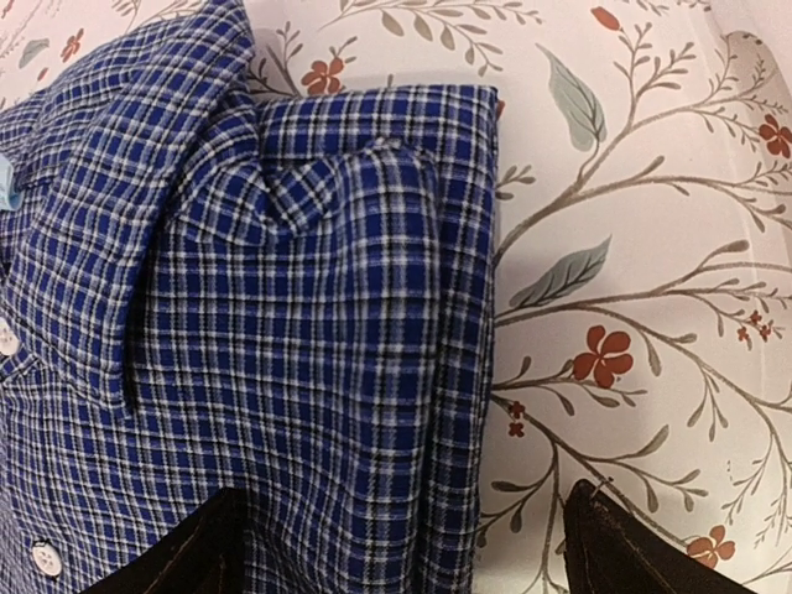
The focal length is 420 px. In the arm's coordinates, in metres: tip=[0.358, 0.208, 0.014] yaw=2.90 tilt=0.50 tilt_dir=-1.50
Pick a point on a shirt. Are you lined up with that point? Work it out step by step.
Shirt: pixel (245, 303)
Where the gripper would land: (404, 510)
Gap right in the image: about -0.037 m
Gap up in the image: about 0.052 m
Image right, in the arm's axes = (cos(yaw), sin(yaw)) = (cos(2.90), sin(2.90)) = (-0.971, 0.239)
Image up, in the arm's axes = (-sin(yaw), cos(yaw)) = (-0.239, -0.971)
Move = gap right * image right + gap up * image up = -0.037 * (-0.971, 0.239) + 0.052 * (-0.239, -0.971) = (0.023, -0.059) m
Target = tip + move = (0.358, 0.208) + (0.023, -0.059) = (0.381, 0.149) m
Distance to move = sqrt(0.023^2 + (-0.059)^2) = 0.063 m
Lined up (within 0.02 m)? 0.063 >= 0.02, so no
